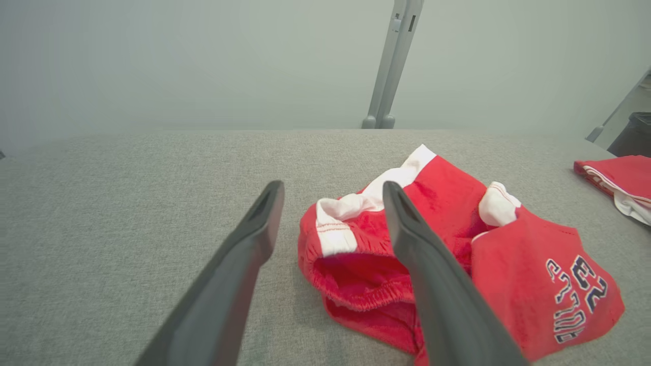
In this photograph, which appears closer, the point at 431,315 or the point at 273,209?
the point at 431,315

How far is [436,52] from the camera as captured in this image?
2.143 ft

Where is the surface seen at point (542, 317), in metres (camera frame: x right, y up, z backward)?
(0.132, -0.088, -0.143)

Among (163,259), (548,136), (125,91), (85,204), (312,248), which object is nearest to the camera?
(312,248)

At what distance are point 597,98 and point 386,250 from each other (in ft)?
4.09

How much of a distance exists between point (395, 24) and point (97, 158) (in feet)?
2.08

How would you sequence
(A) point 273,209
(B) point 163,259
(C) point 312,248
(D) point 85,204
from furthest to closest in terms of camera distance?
(D) point 85,204, (B) point 163,259, (C) point 312,248, (A) point 273,209

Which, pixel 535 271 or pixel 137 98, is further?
pixel 137 98

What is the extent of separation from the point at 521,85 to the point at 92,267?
105.8 centimetres

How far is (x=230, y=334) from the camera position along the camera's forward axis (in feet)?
0.20

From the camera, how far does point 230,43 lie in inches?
21.45

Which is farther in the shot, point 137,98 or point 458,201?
point 137,98

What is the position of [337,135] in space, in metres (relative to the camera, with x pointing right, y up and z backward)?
(0.020, 0.062, -0.399)

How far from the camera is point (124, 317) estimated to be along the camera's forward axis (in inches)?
6.54

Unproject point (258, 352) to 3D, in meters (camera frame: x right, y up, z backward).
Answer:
(-0.044, -0.119, -0.162)

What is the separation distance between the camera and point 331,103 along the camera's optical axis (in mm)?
688

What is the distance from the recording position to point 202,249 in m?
0.21

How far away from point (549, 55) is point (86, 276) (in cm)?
110.5

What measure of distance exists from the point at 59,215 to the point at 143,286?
0.425 ft

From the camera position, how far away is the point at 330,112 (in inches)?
27.81

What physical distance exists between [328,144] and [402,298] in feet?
0.82

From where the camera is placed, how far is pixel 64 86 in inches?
20.75

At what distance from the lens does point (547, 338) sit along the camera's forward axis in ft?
0.49
